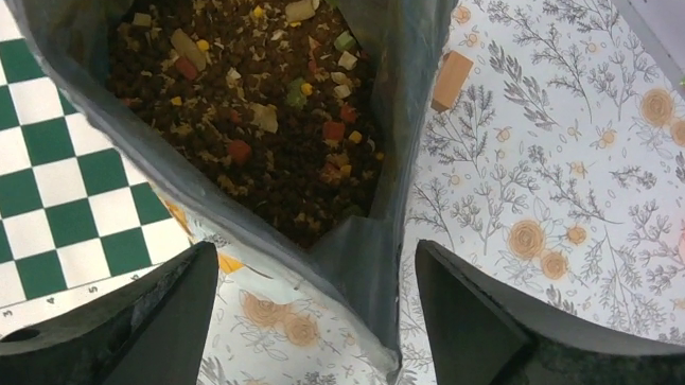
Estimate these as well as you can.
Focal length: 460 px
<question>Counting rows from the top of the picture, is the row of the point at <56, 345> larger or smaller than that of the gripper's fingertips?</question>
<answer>Larger</answer>
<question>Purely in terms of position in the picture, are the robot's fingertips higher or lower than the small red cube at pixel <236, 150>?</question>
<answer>Lower</answer>
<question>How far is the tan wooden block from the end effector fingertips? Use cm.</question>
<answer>Around 33.2 cm</answer>
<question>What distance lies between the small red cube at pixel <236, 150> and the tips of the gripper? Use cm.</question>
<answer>Around 16.7 cm</answer>
